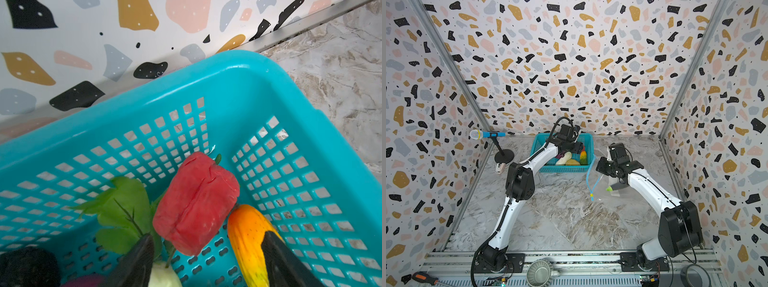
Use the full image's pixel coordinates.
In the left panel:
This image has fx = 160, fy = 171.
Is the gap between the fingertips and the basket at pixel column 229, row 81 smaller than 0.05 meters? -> No.
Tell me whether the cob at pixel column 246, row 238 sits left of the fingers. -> No.
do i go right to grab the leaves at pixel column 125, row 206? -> No.
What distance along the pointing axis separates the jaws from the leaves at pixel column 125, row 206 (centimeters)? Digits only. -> 4.6
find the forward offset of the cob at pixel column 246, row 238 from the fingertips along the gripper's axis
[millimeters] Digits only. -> 24
